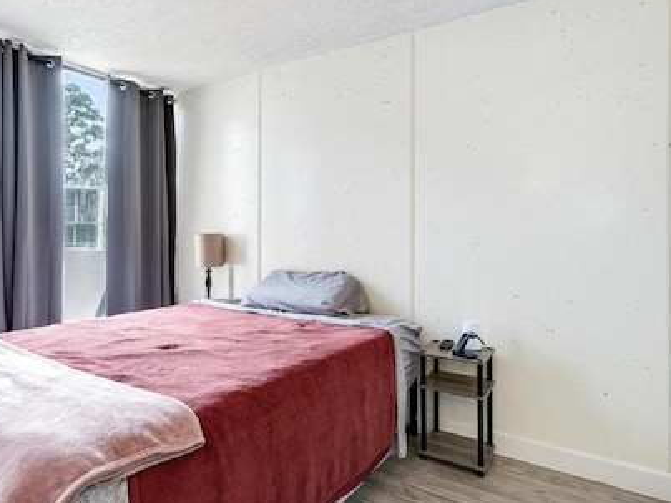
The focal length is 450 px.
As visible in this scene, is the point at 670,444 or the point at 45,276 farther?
the point at 45,276

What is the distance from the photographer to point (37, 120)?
306cm

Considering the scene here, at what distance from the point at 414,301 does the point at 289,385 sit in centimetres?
136

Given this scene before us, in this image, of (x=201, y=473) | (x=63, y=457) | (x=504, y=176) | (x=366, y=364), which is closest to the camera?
(x=63, y=457)

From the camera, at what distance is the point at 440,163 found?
8.95 ft

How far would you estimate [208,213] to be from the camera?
3884 millimetres

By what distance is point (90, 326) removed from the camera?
7.89 feet

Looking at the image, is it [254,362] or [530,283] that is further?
[530,283]

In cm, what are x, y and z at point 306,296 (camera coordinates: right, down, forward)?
(-19, 28, 290)

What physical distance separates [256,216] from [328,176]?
75 cm

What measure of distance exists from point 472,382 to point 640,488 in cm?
85

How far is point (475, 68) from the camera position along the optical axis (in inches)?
102

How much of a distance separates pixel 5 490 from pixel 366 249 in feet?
7.63

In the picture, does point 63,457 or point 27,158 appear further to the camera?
point 27,158

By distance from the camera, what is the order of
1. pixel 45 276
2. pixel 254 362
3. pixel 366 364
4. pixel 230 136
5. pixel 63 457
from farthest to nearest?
1. pixel 230 136
2. pixel 45 276
3. pixel 366 364
4. pixel 254 362
5. pixel 63 457

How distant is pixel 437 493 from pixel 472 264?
3.94 feet

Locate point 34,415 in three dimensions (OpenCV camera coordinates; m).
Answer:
(-0.81, 0.44, 1.20)

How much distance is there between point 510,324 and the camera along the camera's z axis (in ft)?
8.35

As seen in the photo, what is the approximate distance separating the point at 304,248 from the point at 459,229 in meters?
1.15

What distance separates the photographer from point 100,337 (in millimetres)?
2161

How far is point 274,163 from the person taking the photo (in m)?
3.43

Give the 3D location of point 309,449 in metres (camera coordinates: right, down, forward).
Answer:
(-0.10, 0.73, 1.69)

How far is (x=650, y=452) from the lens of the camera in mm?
2218
